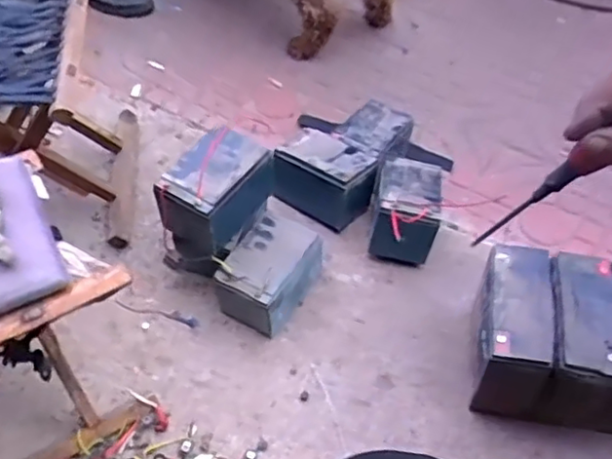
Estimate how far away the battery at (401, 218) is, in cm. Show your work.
Endpoints: (416, 161), (396, 262)
True span ≈ 17.1 cm
Apparent span = √((416 - 396)² + (262 - 161)²) = 103 px
Focal length ≈ 630 px
Depth = focal length × true span / apparent span = 630 × 17.1 / 103 = 104.6 cm
